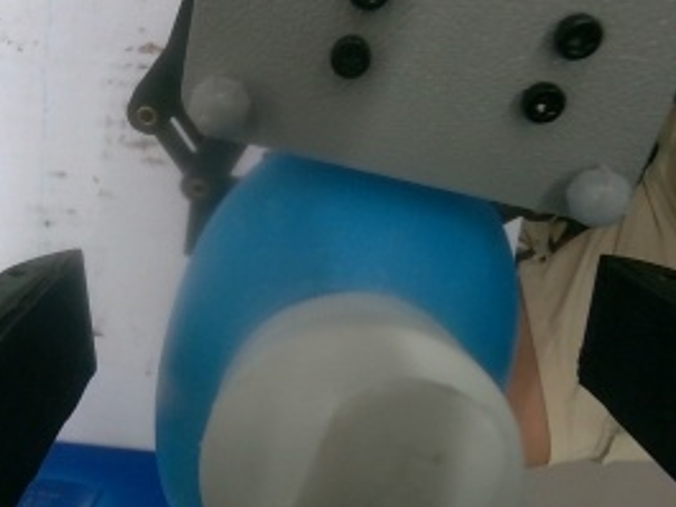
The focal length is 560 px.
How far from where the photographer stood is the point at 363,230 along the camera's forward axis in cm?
10.2

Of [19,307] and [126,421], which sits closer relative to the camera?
[19,307]

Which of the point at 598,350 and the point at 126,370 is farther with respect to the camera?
the point at 126,370

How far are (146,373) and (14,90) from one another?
195mm

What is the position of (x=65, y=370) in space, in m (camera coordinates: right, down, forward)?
(-0.044, 0.019, 0.085)

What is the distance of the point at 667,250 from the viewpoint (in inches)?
19.20

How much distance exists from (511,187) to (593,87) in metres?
0.02

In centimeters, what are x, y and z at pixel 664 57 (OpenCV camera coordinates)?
(4.9, -3.0, 8.9)

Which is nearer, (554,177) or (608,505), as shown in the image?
(554,177)

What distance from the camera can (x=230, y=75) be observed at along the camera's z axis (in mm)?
90

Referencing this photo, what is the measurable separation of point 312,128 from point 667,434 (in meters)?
0.07

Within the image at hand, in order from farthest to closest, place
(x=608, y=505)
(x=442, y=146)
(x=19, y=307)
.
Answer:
(x=608, y=505), (x=442, y=146), (x=19, y=307)

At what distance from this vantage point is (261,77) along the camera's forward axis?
0.296 feet

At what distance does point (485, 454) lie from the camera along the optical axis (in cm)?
7.4

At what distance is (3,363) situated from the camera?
67mm

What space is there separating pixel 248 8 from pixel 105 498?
31.4 centimetres

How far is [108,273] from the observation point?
13.34 inches

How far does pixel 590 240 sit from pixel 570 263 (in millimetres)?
26

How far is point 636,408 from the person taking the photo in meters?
0.09

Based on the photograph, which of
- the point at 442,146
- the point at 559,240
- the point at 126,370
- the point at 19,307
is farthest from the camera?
the point at 559,240

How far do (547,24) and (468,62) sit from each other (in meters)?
0.01

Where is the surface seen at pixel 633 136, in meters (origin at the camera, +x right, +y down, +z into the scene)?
(0.047, -0.019, 0.094)

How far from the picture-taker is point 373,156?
96 millimetres
